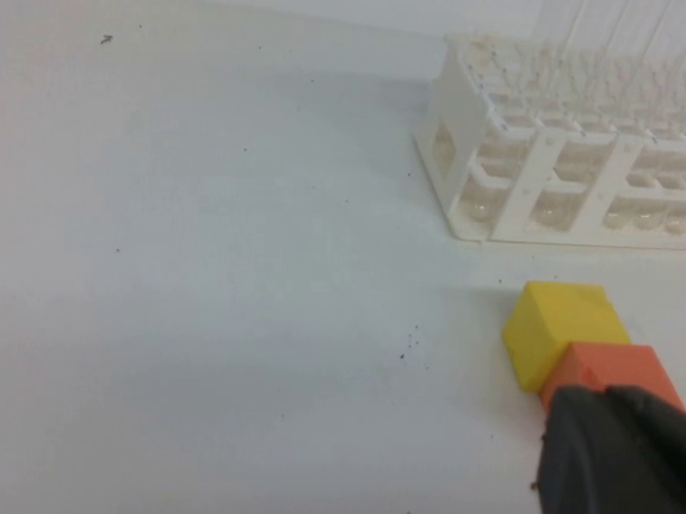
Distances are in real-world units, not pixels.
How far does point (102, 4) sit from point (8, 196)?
0.837ft

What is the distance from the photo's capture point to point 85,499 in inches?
9.29

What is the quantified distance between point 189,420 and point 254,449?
2.7 centimetres

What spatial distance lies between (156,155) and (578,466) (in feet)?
1.127

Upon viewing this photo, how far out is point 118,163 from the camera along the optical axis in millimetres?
388

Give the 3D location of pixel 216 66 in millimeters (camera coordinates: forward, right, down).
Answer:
(499, -87, -132)

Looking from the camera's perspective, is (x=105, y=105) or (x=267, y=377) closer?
(x=267, y=377)

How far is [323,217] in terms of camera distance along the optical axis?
0.380 m

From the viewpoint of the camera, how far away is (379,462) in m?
0.265

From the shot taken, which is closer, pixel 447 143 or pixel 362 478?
pixel 362 478

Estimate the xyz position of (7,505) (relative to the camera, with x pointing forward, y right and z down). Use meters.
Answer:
(0.231, -0.108, 0.080)

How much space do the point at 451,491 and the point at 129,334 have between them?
0.141 metres

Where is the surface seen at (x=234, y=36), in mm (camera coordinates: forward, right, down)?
(540, -81, -165)

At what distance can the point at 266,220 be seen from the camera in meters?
0.370

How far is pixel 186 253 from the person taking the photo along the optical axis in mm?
340

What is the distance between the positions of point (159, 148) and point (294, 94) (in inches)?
4.53

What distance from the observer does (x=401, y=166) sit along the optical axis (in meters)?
0.432

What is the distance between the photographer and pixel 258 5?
58.5 cm

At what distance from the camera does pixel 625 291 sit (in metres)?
0.372

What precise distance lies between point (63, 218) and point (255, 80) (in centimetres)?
19.4

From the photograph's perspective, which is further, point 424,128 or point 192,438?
point 424,128
